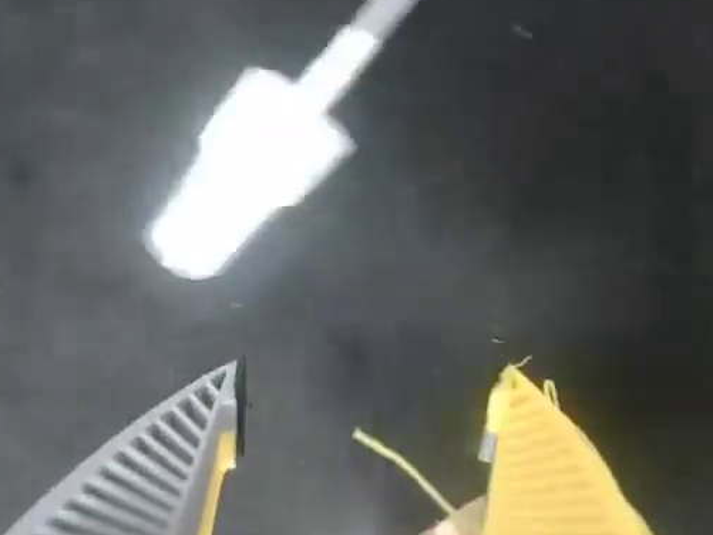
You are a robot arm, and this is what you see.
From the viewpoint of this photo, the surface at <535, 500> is 10cm away.
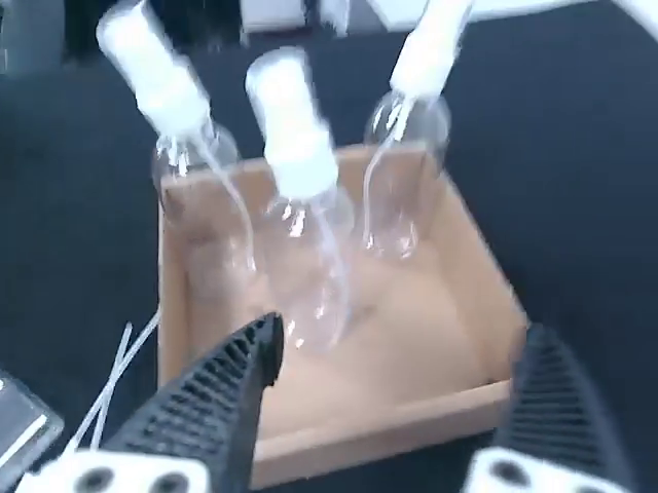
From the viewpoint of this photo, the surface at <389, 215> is 26cm away.
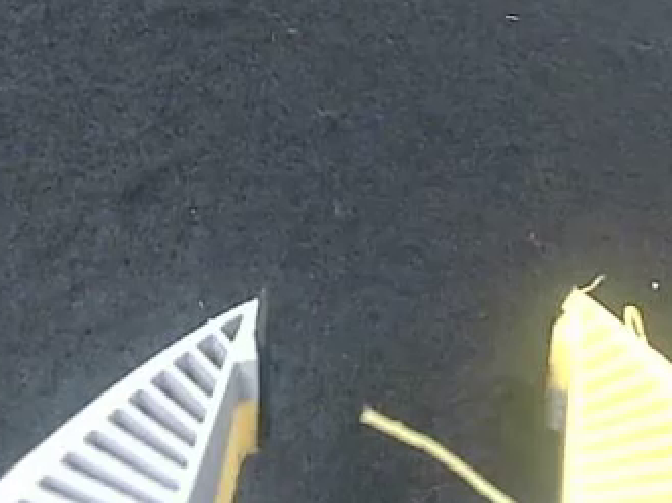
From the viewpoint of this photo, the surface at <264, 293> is 21cm away.
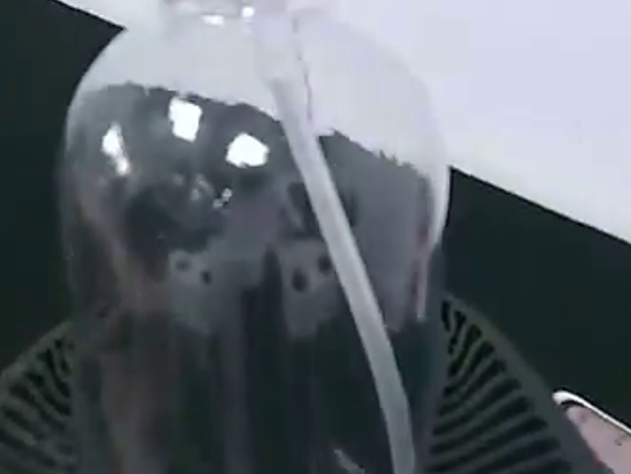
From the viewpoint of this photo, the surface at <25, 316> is 24cm away.
